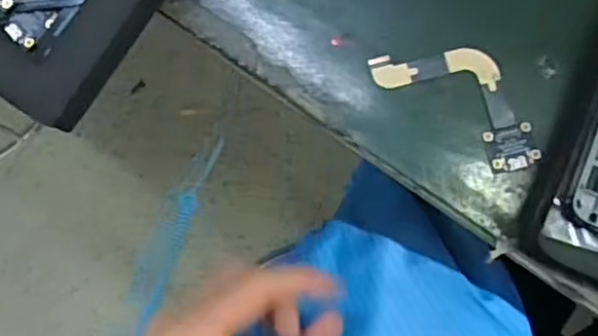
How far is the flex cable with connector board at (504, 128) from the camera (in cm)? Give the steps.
Opposite edges: (384, 54), (533, 166)
True span ≈ 8.1 cm
Apparent span = √((533 - 384)² + (166 - 54)²) = 186 px
Focal length ≈ 680 px
Depth = focal length · true span / apparent span = 680 · 8.1 / 186 = 29.6 cm
